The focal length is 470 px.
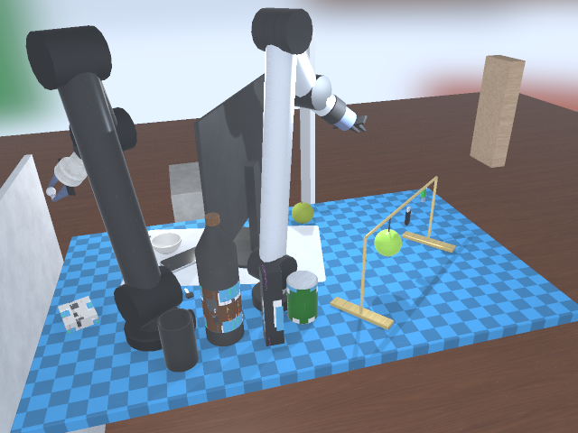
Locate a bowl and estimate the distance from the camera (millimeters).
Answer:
(166, 242), 1453 millimeters

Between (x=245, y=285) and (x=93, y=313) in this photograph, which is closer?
(x=93, y=313)

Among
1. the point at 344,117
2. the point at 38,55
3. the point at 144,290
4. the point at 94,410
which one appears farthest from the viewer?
the point at 344,117

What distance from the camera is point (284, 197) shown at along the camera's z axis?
1058 mm

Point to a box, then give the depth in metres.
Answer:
(272, 303), 1.002 metres

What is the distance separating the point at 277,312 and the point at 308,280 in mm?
115

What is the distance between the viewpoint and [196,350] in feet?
3.304

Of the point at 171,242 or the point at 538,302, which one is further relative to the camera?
the point at 171,242

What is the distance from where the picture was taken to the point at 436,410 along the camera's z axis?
6.056ft

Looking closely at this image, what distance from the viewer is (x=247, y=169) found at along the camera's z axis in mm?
1277

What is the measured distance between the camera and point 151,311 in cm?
100.9

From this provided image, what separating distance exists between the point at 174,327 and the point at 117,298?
0.143 metres

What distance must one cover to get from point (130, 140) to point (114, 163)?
195 millimetres

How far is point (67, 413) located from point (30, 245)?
54.2 cm

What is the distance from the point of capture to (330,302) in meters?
1.172

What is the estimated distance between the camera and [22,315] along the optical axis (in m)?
1.140

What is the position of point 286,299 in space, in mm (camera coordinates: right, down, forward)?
(-6, 203, 1150)

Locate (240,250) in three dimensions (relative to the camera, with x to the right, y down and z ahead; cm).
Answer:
(-14.5, 10.1, 140.3)

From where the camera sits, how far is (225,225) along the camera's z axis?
117.2 centimetres

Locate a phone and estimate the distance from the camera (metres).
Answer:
[180,261], 1.362 metres
